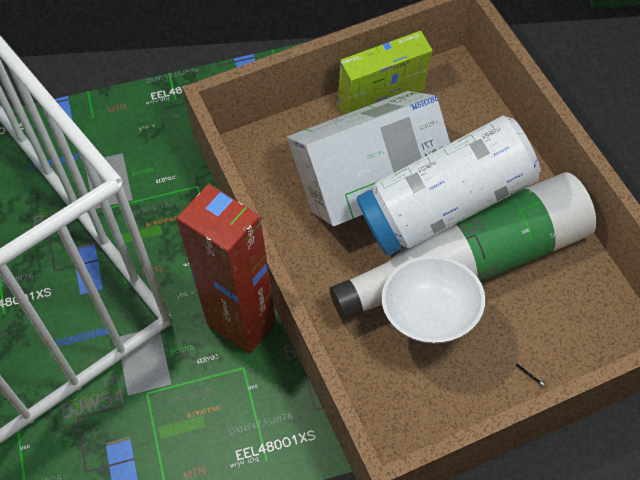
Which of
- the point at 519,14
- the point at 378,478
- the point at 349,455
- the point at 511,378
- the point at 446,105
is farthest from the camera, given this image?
the point at 519,14

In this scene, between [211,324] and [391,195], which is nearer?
[391,195]

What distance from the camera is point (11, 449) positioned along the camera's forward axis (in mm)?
794

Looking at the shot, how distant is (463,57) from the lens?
0.984 m

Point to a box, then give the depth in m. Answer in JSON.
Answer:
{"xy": [229, 266], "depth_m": 0.697}

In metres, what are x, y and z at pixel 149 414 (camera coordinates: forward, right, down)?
(0.806, -0.140, 0.144)

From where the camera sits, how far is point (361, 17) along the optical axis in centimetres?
222.7

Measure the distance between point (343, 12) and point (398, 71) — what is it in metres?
1.386

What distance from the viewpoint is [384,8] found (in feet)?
7.347

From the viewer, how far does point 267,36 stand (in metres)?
2.206

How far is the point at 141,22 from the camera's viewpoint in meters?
2.237

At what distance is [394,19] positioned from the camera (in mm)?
916

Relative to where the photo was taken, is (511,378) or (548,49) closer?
(511,378)

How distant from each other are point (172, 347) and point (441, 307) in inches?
9.10

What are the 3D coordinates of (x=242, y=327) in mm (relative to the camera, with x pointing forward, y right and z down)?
(786, -62, 70)

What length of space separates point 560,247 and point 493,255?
0.070m

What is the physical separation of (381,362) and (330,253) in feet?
0.373

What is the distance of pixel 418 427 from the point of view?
0.791 m
